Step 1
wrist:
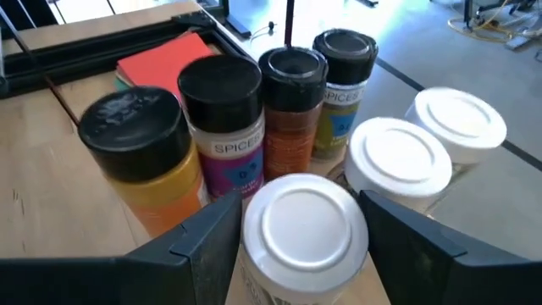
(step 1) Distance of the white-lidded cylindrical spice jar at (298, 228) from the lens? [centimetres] 9.0 centimeters.
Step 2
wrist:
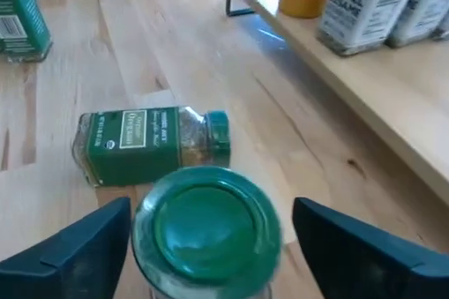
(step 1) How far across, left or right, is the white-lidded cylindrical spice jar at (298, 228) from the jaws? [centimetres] 0.3 centimeters left.
